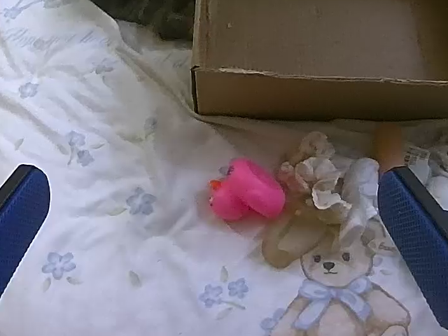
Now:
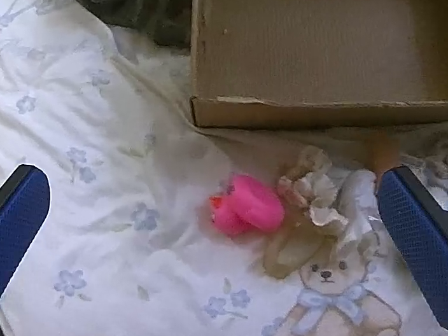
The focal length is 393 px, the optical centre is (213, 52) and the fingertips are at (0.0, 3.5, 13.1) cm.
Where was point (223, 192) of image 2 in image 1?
[223, 176]
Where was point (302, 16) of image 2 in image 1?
[305, 13]
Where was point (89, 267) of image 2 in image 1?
[80, 250]
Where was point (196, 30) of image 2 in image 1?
[201, 5]
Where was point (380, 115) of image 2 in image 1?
[383, 101]
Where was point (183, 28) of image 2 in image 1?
[188, 20]
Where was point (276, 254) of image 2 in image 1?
[277, 241]
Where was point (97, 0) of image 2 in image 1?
out of view
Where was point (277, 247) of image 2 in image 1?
[278, 233]
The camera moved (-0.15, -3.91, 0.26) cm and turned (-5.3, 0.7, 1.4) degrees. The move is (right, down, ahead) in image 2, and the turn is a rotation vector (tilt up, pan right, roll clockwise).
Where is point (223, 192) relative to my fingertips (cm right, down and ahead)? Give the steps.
In image 1: (223, 176)
Lens distortion: small
Corrected for the turn = (223, 176) rotated by (5.3, -0.7, -1.4) degrees = (221, 137)
Disparity in y = 137 - 192 = -55 px
Pixels from centre = 137 - 52 = 85 px
Depth = (focal length × move down - pixels from centre × move ahead) / disparity = (393 × (-3.91) - 85 × 0.26) / (-55) = (-1536.63 - 22.1) / (-55) = -1558.73 / (-55) = 28.3 cm
Right of the camera ≈ 0.7 cm
Down from the camera ≈ 10.6 cm
Offset = (right, down, depth) - fingertips = (0.7, 10.6, 28.3) - (0.0, 3.5, 13.1) = (0.7, 7.1, 15.2) cm
Between the fingers? no
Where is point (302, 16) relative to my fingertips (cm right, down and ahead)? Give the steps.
In image 1: (305, 13)
Lens distortion: small
Corrected for the turn = (305, 13) rotated by (5.3, -0.7, -1.4) degrees = (300, -26)
Disparity in y = -26 - 16 = -42 px
Pixels from centre = -26 - 52 = -78 px
Depth = (focal length × move down - pixels from centre × move ahead) / disparity = (393 × (-3.91) - (-78) × 0.26) / (-42) = (-1536.63 - (-20.28)) / (-42) = -1516.35 / (-42) = 36.1 cm
Right of the camera ≈ 8.4 cm
Down from the camera ≈ -3.4 cm
Offset = (right, down, depth) - fingertips = (8.4, -3.4, 36.1) - (0.0, 3.5, 13.1) = (8.4, -6.9, 23.0) cm
Between the fingers? no
